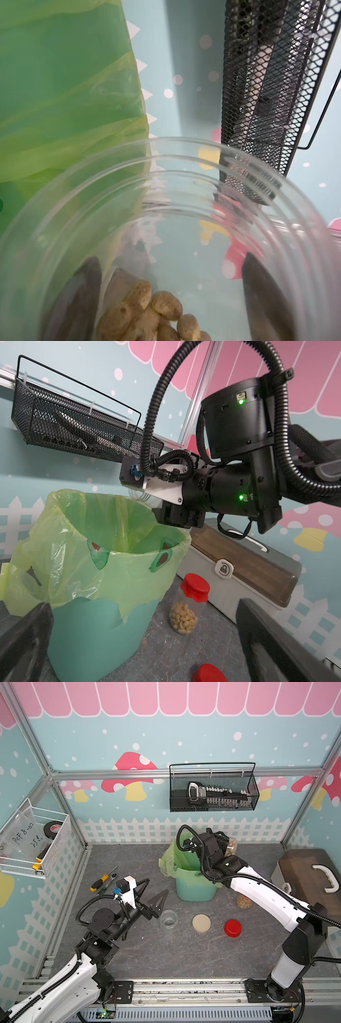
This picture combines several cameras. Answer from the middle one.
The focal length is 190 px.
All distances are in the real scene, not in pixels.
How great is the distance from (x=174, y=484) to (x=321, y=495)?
0.150 m

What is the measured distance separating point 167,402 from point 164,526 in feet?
1.909

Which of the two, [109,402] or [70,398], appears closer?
[70,398]

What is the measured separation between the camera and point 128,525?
42.3 centimetres

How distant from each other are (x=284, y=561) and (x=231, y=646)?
27.8 centimetres

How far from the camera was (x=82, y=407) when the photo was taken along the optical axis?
1.587 ft

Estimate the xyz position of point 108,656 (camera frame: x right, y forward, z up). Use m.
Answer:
(-0.103, 0.303, -0.221)

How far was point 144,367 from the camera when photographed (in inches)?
24.81

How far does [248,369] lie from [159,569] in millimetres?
824

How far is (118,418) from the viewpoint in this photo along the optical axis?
60.3 cm

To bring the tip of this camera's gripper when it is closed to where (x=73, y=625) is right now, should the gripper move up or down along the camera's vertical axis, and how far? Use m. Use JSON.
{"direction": "down", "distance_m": 0.099}

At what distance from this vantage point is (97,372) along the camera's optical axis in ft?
1.694

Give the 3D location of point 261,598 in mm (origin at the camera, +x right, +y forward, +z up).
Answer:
(239, 566, -221)

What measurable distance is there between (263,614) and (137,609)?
245 mm

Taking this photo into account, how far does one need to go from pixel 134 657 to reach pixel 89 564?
0.292m

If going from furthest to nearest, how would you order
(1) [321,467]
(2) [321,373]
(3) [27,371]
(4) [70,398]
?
(2) [321,373]
(4) [70,398]
(3) [27,371]
(1) [321,467]

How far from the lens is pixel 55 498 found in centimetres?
28.2

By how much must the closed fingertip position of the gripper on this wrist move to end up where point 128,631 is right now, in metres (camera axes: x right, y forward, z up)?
(-0.055, 0.213, -0.136)

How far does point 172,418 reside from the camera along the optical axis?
2.724 ft

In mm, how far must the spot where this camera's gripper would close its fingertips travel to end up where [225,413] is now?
177

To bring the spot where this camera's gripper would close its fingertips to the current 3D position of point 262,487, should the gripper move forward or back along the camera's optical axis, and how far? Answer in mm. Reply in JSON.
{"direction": "forward", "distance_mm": 109}

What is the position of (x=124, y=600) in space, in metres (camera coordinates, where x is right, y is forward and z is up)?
(-0.064, 0.258, -0.114)

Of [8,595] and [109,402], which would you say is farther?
[109,402]

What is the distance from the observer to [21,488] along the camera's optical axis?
469 millimetres

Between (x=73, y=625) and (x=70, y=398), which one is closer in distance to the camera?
(x=73, y=625)

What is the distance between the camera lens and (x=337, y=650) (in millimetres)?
644

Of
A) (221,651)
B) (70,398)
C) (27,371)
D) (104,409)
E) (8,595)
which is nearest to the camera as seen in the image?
(8,595)
